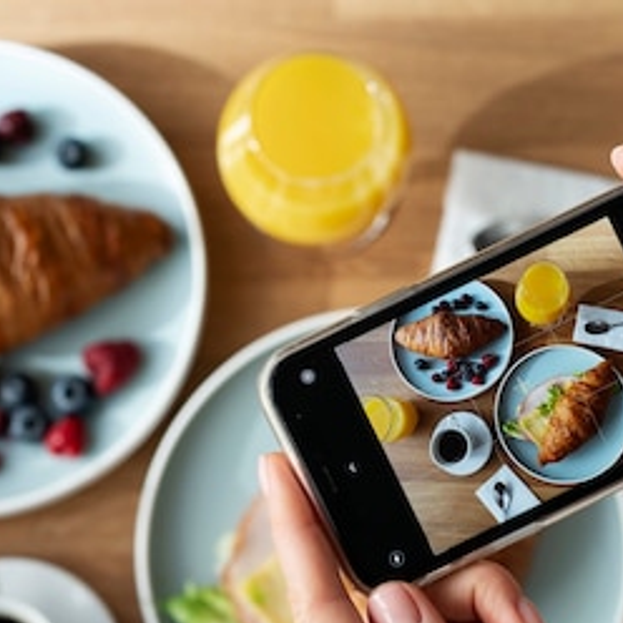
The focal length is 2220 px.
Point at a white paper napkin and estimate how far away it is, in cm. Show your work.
Pixel: (503, 199)
Edges: (438, 224), (614, 179)
Span in the image = sqrt((614 - 438)^2 + (224 - 179)^2) = 182 px
Physical span: about 9.3 cm
Distance from the camera = focal length * physical span / span in the image = 2220 * 9.3 / 182 = 113.4 cm
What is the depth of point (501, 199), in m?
1.141
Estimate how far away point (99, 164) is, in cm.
115.4
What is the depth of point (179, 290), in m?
1.143
